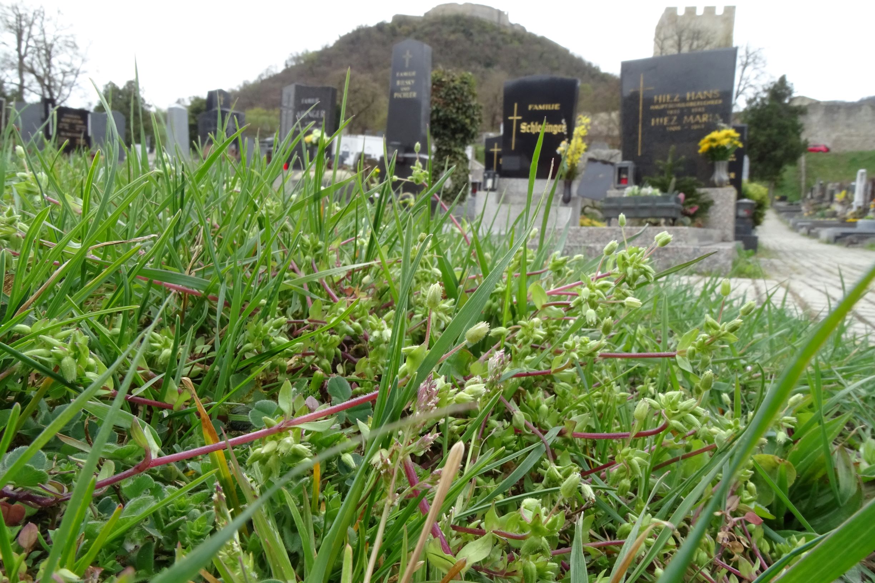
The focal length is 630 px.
(1) Is the gap between the camera and the grave planter seen at (642, 207) smaller than 3 meters?
Solution: no
(2) So how far away from us is the spot at (675, 96) in this picture (m)?
Solution: 5.19 meters
(3) Is it the case that the spot at (633, 469) lies farther from the camera than the spot at (690, 75)?
Solution: no
(4) Estimate how far from the lens the spot at (810, 482) is. Measure in m.
Solution: 1.44 meters
(5) Length of the straight line joining the spot at (633, 469) and the grave planter seen at (642, 207) (m)?
Solution: 3.12 meters
(6) The spot at (675, 96) to the spot at (810, 482), how far (m)?
Solution: 4.40 meters
